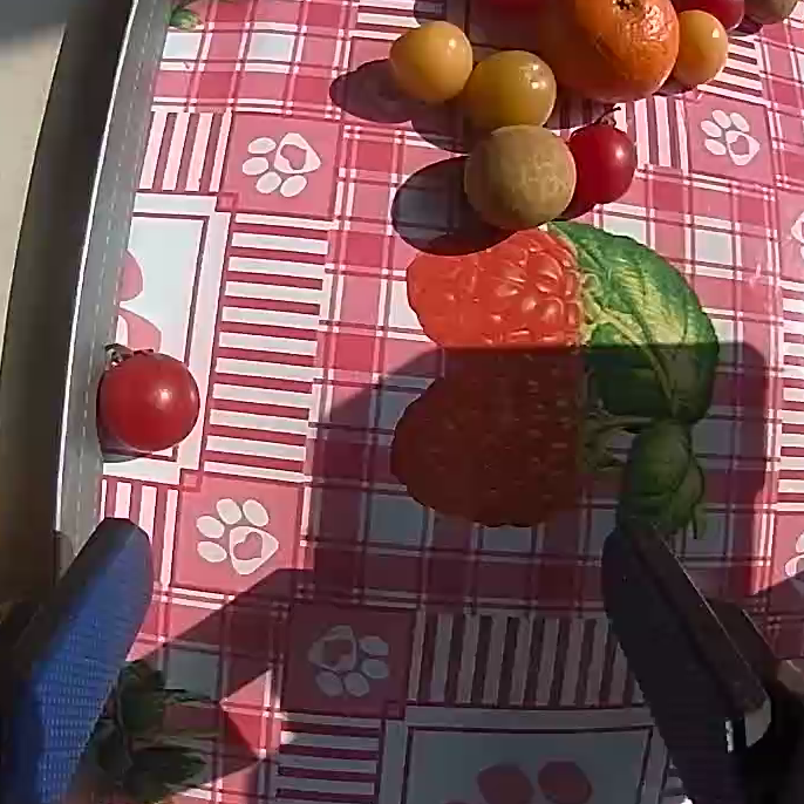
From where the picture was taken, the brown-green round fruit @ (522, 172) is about 6.5 inches away.
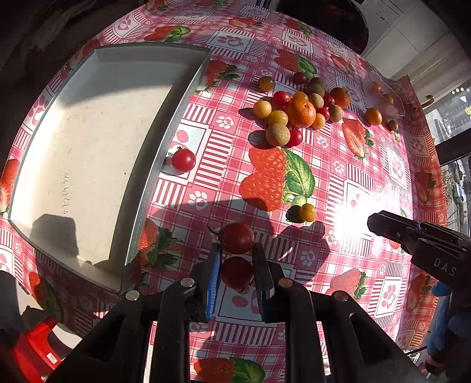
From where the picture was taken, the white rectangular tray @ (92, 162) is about 6.1 inches away.
